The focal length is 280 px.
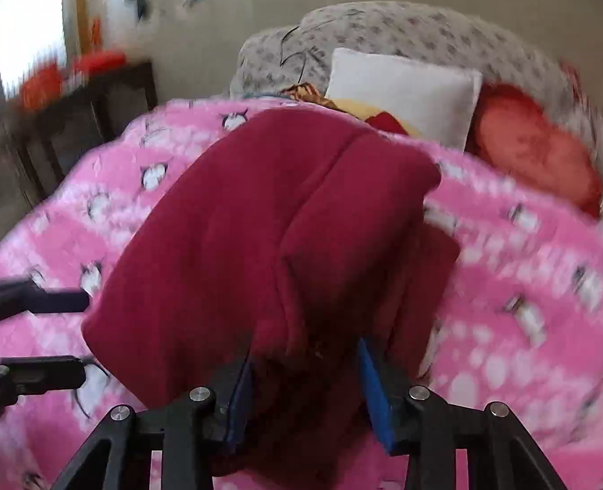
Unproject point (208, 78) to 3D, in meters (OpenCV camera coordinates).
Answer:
(-0.496, -0.914, 1.243)

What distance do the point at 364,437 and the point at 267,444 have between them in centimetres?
4.7

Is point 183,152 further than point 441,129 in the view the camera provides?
No

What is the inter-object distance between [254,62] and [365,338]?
0.959 meters

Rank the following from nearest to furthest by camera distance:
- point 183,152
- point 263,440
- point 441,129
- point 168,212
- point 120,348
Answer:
point 263,440, point 120,348, point 168,212, point 183,152, point 441,129

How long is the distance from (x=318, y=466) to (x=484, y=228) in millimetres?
237

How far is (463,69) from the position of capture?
0.530 m

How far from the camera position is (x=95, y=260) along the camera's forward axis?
0.234 metres

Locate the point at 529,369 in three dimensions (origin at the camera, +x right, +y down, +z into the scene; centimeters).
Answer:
(14.1, 7.2, 11.3)

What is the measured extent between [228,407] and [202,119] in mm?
381

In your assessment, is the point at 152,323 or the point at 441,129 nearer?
the point at 152,323

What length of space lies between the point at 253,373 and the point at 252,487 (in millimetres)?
75

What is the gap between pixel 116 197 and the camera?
0.272 meters

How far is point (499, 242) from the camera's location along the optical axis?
0.203 meters

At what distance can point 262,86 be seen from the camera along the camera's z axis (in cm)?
80.6

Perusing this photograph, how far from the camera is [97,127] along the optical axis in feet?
5.711

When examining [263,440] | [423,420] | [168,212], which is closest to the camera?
[423,420]

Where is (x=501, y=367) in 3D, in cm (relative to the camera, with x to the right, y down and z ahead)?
(11.5, 6.6, 11.5)

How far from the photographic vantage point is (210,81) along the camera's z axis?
49.36 inches

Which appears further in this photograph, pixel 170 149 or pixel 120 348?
pixel 170 149

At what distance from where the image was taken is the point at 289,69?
0.737 metres

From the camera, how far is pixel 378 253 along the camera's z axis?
123 mm

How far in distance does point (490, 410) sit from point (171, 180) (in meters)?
0.296
